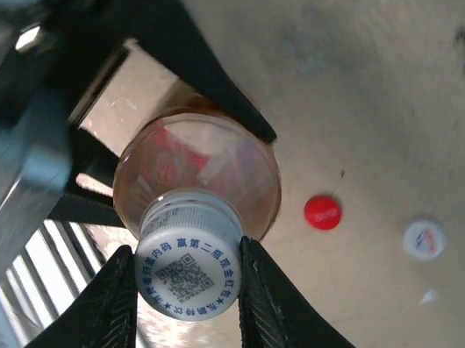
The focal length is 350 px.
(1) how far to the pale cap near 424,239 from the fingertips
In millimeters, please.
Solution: About 277 millimeters from the pale cap near 424,239.
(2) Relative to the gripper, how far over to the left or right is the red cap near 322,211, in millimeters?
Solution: 116 millimeters to the right.
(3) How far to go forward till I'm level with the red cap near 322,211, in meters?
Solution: Around 0.167 meters to go.
